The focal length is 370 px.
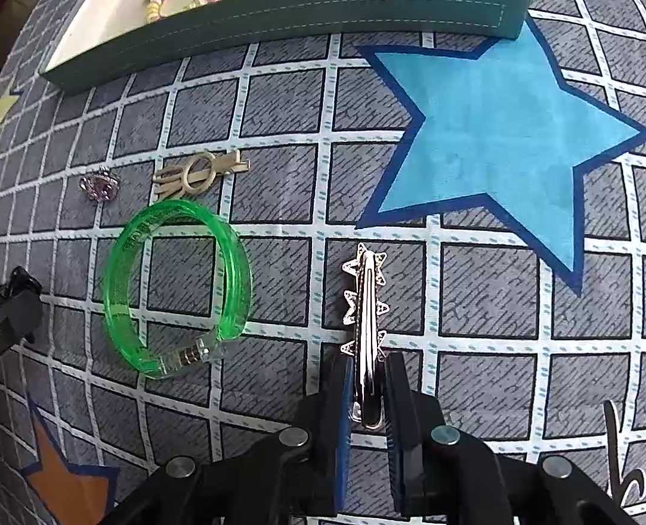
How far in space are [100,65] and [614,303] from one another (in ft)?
0.964

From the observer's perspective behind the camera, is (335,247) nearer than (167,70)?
Yes

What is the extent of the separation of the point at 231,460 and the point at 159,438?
0.350ft

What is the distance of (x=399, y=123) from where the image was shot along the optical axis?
138 millimetres

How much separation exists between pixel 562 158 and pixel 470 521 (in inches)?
5.26

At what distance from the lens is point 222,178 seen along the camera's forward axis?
157 millimetres

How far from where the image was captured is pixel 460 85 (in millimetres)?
134

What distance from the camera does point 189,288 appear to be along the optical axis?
0.505 feet

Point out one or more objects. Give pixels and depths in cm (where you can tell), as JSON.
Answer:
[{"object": "pink gem ring", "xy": [101, 183]}, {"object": "teal tray", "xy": [315, 16], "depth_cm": 14.0}, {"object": "blue star", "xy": [500, 147], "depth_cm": 12.7}, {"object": "silver star hair clip", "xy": [366, 320], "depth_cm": 12.5}, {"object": "beige hair clip", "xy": [199, 174], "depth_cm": 15.7}, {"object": "green bangle", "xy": [178, 278]}]

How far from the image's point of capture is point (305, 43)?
15.6 cm

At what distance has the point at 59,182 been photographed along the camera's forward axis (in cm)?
19.2

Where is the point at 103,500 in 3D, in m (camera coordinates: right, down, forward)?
(-0.140, 0.142, 0.160)

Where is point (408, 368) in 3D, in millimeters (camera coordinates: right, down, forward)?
(30, 39, 127)

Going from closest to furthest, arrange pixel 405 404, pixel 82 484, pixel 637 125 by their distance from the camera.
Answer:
pixel 405 404
pixel 637 125
pixel 82 484

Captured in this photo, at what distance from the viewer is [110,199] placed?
17.2cm

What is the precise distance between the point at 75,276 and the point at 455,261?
0.198 metres

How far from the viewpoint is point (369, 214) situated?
0.451 ft

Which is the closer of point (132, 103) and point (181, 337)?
point (181, 337)
